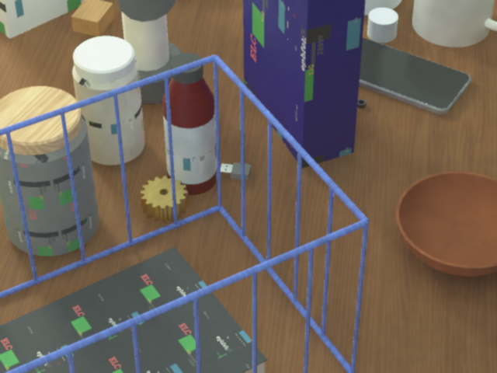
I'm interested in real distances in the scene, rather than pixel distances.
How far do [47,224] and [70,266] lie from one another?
0.156 feet

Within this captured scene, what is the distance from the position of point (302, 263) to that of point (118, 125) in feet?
0.725

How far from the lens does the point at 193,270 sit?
41.47 inches

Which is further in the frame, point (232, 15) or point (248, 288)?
point (232, 15)

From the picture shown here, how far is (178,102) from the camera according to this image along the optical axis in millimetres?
1095

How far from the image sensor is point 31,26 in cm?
136.8

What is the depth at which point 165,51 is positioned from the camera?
125.3 cm

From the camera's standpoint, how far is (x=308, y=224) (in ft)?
3.729

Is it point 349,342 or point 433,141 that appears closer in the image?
point 349,342

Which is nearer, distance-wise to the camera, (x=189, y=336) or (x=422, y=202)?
(x=189, y=336)

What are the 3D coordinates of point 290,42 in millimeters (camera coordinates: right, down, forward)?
(39, -137, 1125)

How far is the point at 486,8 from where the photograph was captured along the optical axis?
4.330 ft

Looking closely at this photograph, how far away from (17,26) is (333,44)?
42.9cm

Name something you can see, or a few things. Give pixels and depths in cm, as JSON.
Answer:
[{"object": "block", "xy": [92, 17], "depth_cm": 135.2}, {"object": "bowl", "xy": [451, 221], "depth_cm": 113.3}]

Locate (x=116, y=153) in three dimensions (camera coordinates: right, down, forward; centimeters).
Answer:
(-13.1, -3.3, 118.2)

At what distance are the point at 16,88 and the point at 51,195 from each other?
0.917ft

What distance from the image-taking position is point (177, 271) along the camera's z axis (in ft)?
3.452

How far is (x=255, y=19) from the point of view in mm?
1198
